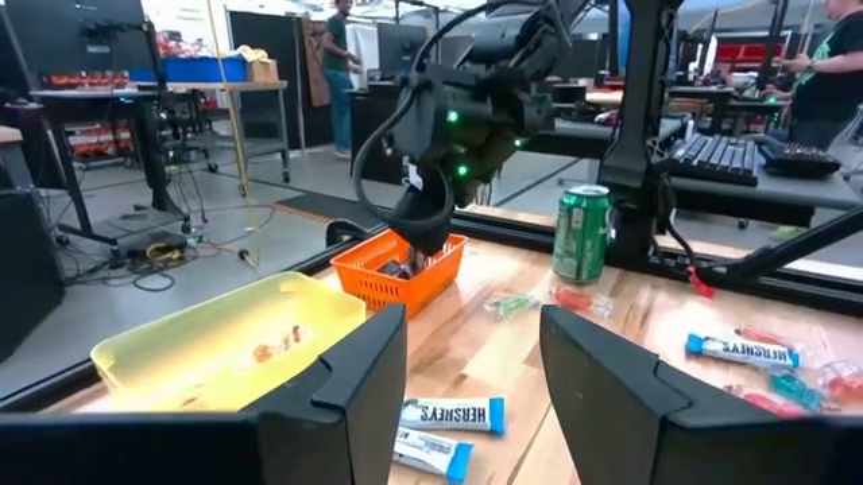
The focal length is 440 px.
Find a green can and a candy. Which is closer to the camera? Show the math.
Green can: pixel (585, 201), depth ≈ 53.5 cm
Candy: pixel (475, 415), depth ≈ 33.9 cm
Comparison: 33.9 < 53.5
Closer: candy
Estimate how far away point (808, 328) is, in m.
0.475
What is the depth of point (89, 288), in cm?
240.9
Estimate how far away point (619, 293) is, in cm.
55.2
